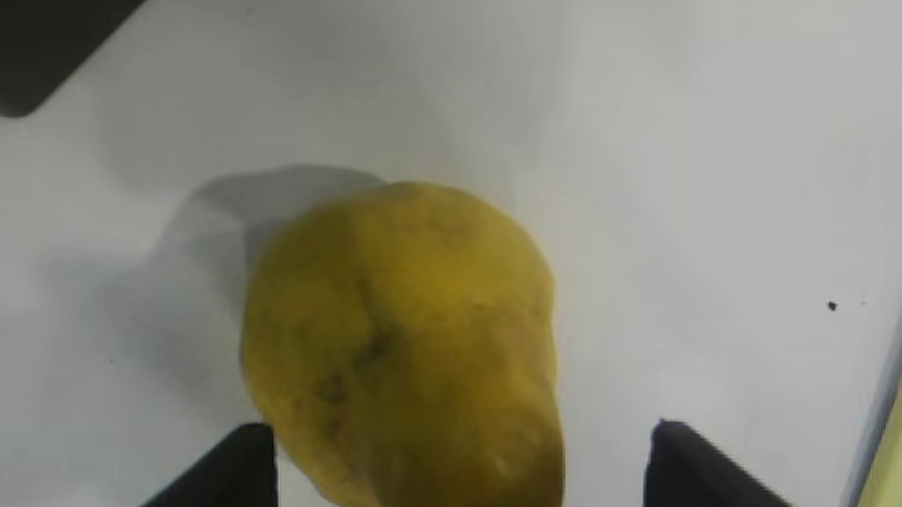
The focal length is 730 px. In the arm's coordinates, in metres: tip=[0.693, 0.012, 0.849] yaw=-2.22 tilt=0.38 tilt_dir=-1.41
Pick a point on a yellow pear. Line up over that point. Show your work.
Yellow pear: pixel (400, 350)
Spot straight below the gripper: (463, 475)
Error right in the image ≈ -0.010 m
Error up in the image ≈ 0.020 m
Image right, in the arm's axes = (cos(yaw), sin(yaw)) = (cos(-2.22), sin(-2.22)) = (-0.605, -0.797)
Image up, in the arm's axes = (-sin(yaw), cos(yaw)) = (0.797, -0.605)
Move = error right × image right + error up × image up = -0.010 × (-0.605, -0.797) + 0.020 × (0.797, -0.605) = (0.022, -0.004) m
New position = tip + move = (0.693, 0.012) + (0.022, -0.004) = (0.715, 0.008) m
Distance to move = √(0.022² + (-0.004)²) = 0.022 m
Lined up before moving (within 0.02 m)? 0.022 ≥ 0.02, so no
